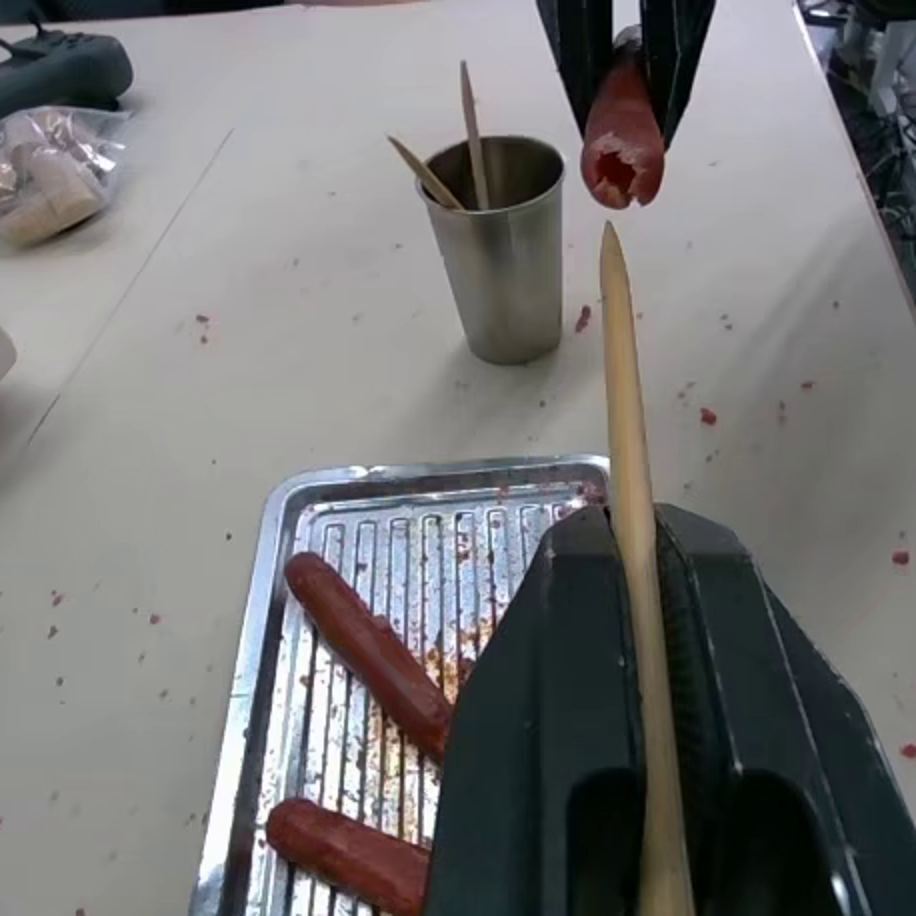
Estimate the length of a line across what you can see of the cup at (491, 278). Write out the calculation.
Real span ≈ 9.3 cm
Opposite edges: (491, 137), (491, 361)
Span in pixels = 361 - 137 = 224 px
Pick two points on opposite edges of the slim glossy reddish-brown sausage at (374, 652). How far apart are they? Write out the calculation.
Real span ≈ 1.7 cm
Opposite edges: (353, 671), (395, 635)
Span in pixels = sqrt((395 - 353)^2 + (671 - 635)^2) = 55 px
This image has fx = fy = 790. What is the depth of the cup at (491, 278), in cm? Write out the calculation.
Depth = focal length * real span / span in pixels = 790 * 9.3 / 224 = 32.8 cm
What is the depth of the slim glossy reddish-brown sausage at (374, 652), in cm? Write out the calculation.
Depth = focal length * real span / span in pixels = 790 * 1.7 / 55 = 24.4 cm
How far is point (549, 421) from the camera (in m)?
0.329
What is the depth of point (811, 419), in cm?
31.5
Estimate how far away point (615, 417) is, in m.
0.110
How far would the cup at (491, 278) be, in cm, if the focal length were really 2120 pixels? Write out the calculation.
Depth = focal length * real span / span in pixels = 2120 * 9.3 / 224 = 88.0 cm
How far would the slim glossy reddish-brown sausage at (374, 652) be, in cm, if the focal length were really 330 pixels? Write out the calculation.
Depth = focal length * real span / span in pixels = 330 * 1.7 / 55 = 10.2 cm
